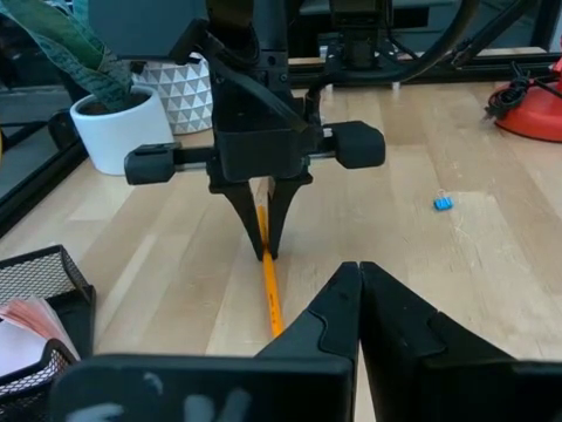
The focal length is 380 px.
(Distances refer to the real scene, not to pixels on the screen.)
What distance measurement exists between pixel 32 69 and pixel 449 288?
3.984 metres

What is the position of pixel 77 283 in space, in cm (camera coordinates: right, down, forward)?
(-15.0, 5.4, 29.4)

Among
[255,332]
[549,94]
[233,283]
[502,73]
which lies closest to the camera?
[255,332]

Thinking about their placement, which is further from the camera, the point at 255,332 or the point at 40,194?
the point at 40,194

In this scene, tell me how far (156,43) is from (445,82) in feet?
1.790

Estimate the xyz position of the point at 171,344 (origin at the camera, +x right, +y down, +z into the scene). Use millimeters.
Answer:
(-75, 92, 268)

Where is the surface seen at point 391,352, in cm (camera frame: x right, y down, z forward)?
(2.0, 2.6, 6.8)

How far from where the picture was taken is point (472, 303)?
0.260 metres

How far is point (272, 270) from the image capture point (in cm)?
30.7

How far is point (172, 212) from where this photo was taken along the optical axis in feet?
1.295

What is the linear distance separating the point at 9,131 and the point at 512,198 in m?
3.299

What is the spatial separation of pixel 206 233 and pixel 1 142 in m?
2.891

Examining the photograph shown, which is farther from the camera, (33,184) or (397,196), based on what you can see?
(33,184)

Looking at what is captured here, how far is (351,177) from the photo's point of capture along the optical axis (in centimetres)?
41.0

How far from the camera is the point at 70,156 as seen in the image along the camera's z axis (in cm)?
49.8

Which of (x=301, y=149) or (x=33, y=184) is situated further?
(x=33, y=184)

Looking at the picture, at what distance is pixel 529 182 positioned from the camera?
36.5 centimetres

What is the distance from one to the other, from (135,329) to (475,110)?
0.496m

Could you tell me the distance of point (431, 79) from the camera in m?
0.599

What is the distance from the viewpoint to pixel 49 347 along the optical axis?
216 mm

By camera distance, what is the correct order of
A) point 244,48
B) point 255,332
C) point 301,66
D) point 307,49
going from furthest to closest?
point 307,49, point 301,66, point 255,332, point 244,48

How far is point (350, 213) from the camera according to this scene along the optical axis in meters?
0.359

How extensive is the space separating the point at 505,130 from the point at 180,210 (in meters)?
0.401
